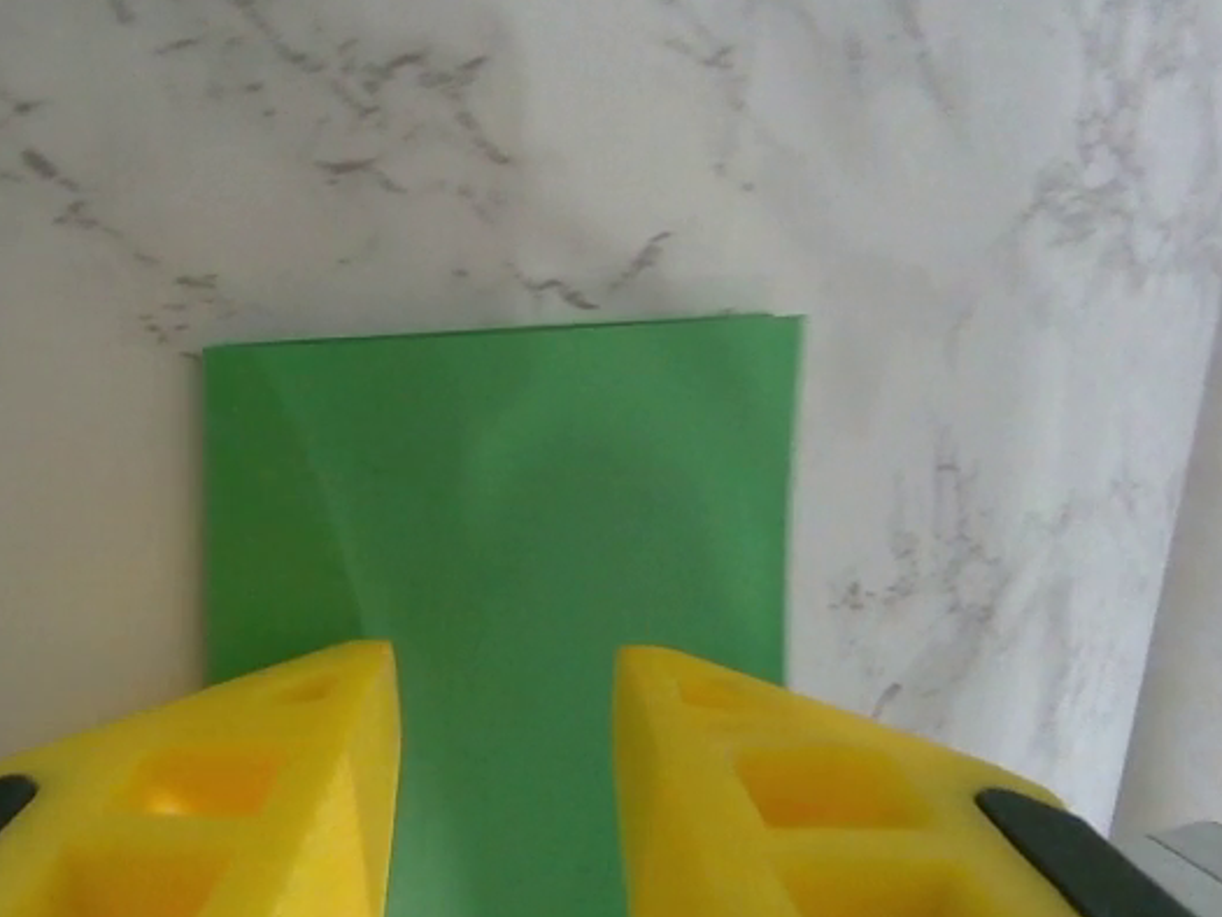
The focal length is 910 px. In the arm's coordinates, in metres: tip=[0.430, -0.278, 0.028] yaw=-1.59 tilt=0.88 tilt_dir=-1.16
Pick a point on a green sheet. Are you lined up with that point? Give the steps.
Green sheet: at (501, 448)
Going straight down, the gripper lands at: (438, 659)
Gap right in the picture ≈ 0.011 m
Gap up in the picture ≈ 0.023 m
Picture right, in the arm's axes = (cos(yaw), sin(yaw)) = (cos(-1.59), sin(-1.59)) = (-0.019, -1.000)
Picture up, in the arm's axes = (-sin(yaw), cos(yaw)) = (1.000, -0.019)
Move = gap right × picture right + gap up × picture up = 0.011 × (-0.019, -1.000) + 0.023 × (1.000, -0.019) = (0.023, -0.011) m
New position = tip + move = (0.430, -0.278) + (0.023, -0.011) = (0.453, -0.289) m
Length of the move = √(0.023² + (-0.011)²) = 0.025 m
Lined up (within 0.02 m)? 0.025 ≥ 0.02, so no
